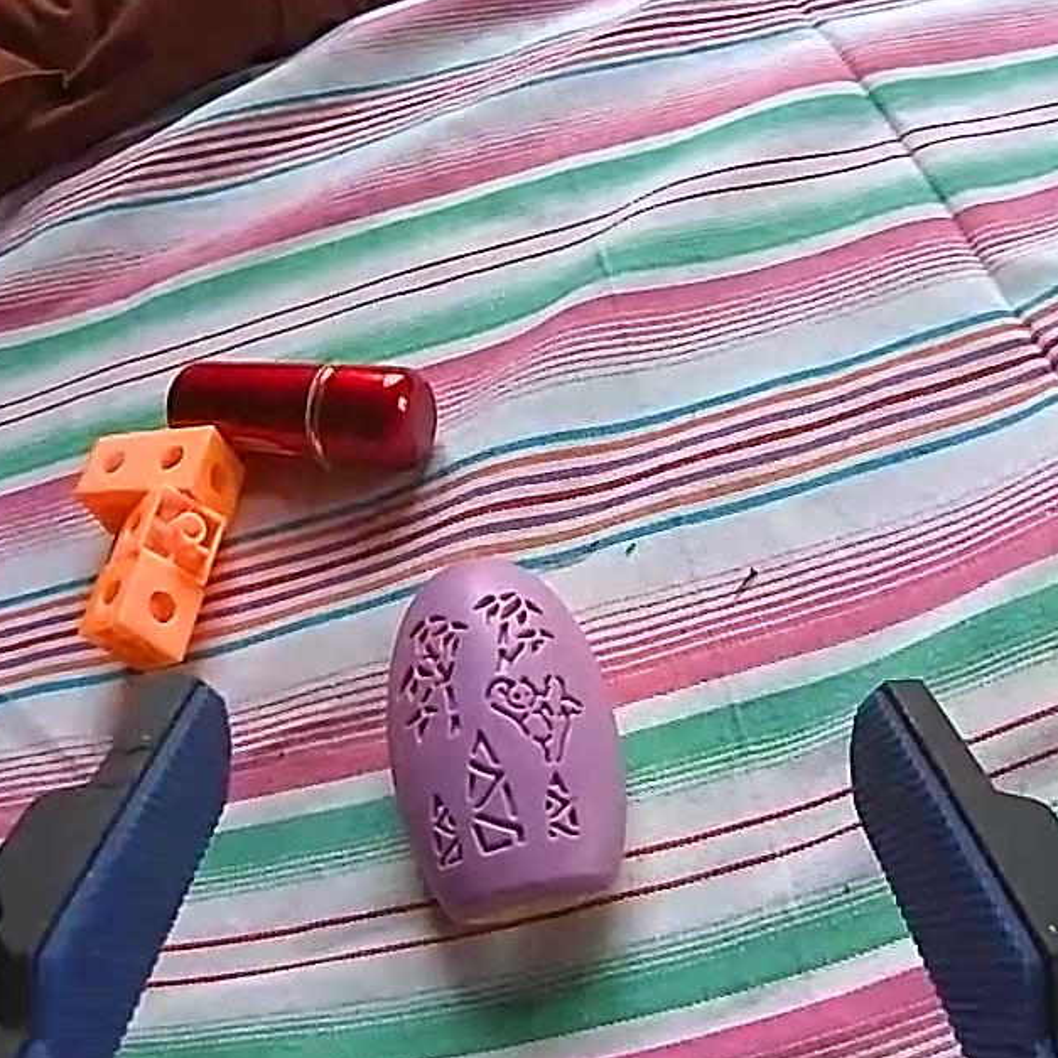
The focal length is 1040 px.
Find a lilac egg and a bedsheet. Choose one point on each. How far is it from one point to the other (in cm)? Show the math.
Lilac egg: at (503, 734), depth ~ 17.9 cm
Bedsheet: at (793, 210), depth ~ 28.8 cm
Gap across the image ~ 14.0 cm
Depth gap = 28.8 - 17.9 = 10.9 cm
Total distance = sqrt(gap across the image**2 + depth gap**2) = sqrt(14.0**2 + 10.9**2) = 17.7 cm
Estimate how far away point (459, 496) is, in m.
0.24
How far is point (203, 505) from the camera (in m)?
0.24
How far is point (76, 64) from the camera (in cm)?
38.9
